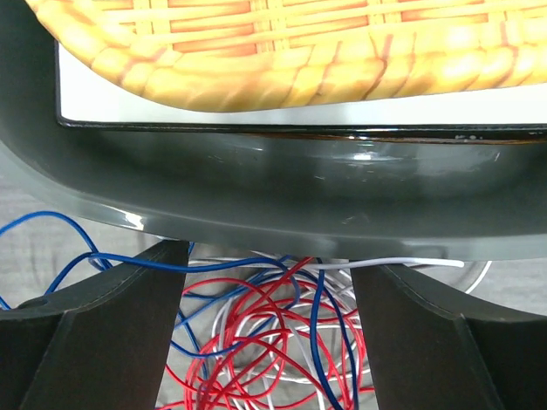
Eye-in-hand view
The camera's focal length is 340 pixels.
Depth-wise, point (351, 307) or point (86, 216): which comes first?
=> Closer: point (86, 216)
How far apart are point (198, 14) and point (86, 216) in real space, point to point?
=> The distance is about 2.9 inches.
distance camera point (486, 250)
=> About 4.1 inches from the camera.
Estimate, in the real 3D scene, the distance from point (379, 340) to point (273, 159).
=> Somewhere around 3.4 inches.
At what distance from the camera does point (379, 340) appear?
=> Approximately 4.4 inches.
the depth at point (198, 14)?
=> I'd say 3.9 inches.
